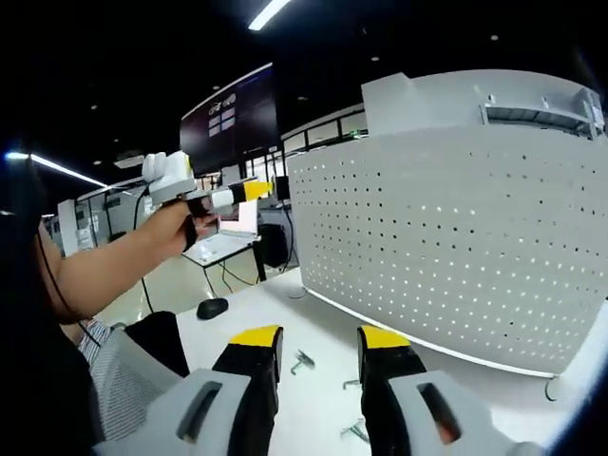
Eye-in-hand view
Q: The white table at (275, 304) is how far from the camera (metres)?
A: 0.51 metres
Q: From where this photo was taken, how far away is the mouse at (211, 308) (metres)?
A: 0.46 metres
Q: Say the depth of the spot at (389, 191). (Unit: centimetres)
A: 30 centimetres
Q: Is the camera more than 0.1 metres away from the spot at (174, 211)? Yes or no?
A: yes
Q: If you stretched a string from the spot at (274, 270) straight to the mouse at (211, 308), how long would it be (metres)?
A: 2.30 metres
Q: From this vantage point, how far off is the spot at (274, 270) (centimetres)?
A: 272 centimetres
